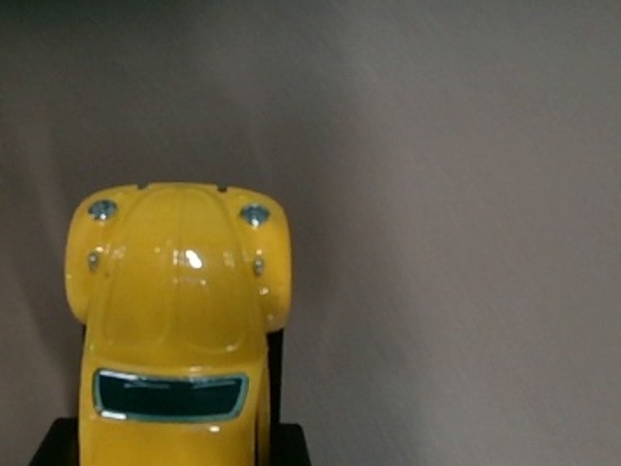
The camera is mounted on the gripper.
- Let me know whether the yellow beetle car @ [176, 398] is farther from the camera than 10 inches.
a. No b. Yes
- a.
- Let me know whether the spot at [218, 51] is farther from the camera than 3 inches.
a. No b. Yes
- b.
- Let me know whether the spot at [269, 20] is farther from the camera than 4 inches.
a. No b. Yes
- b.
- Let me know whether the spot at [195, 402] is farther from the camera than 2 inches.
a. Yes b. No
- a.
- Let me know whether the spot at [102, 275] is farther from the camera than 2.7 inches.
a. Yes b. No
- a.
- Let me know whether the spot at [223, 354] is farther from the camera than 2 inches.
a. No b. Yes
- b.
